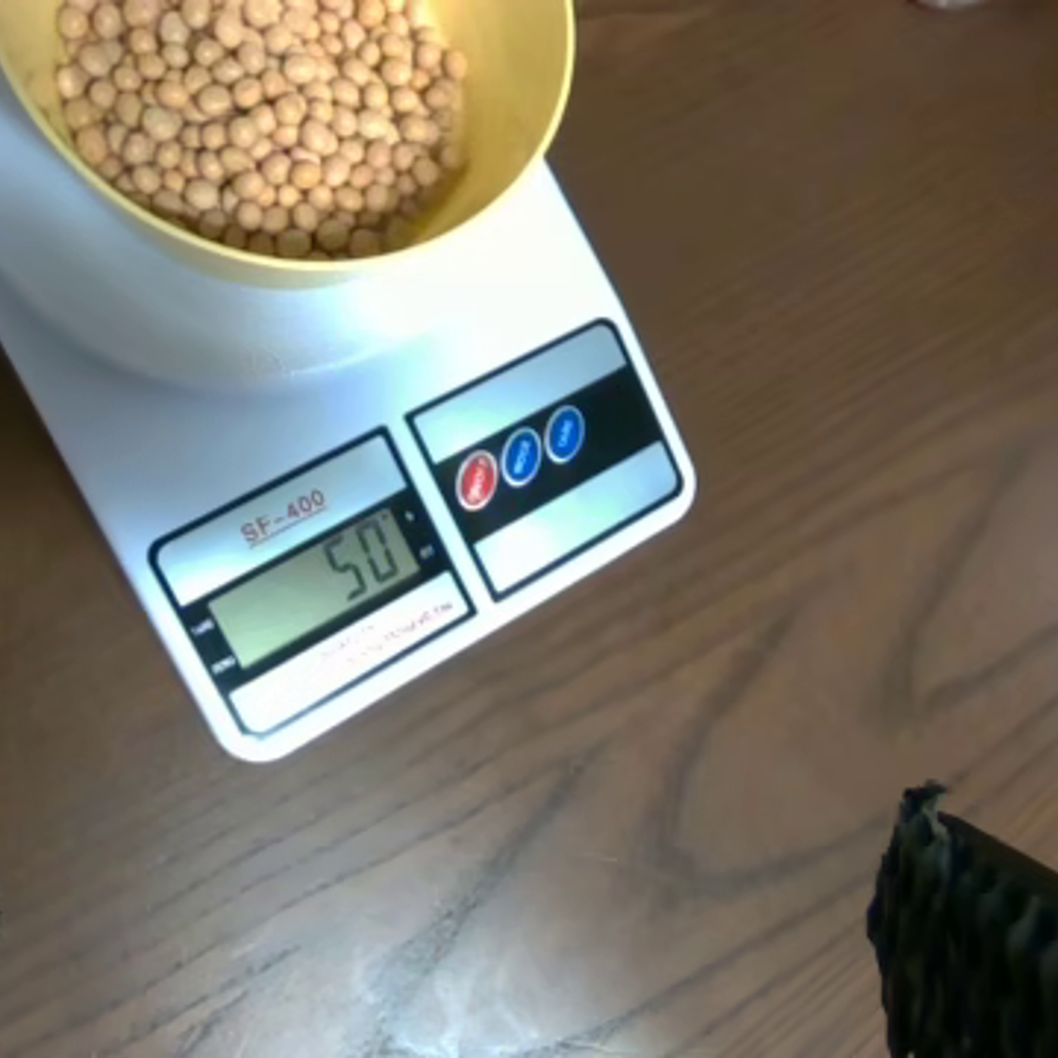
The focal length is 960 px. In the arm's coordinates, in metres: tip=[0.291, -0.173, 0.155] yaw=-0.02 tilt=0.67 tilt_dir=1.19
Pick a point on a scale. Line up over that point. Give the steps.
Scale: pixel (368, 589)
Going straight down, the gripper lands at: (272, 760)
Gap right in the image ≈ 0.022 m
Gap up in the image ≈ 0.042 m
Image right, in the arm's axes = (cos(yaw), sin(yaw)) = (cos(-0.02), sin(-0.02)) = (1.000, -0.020)
Image up, in the arm's axes = (-sin(yaw), cos(yaw)) = (0.020, 1.000)
Move = gap right * image right + gap up * image up = 0.022 * (1.000, -0.020) + 0.042 * (0.020, 1.000) = (0.023, 0.042) m
Target = tip + move = (0.291, -0.173) + (0.023, 0.042) = (0.314, -0.131) m
Length of the move = sqrt(0.023^2 + 0.042^2) = 0.048 m
Lined up to begin with (within 0.02 m)? 0.048 >= 0.02, so no
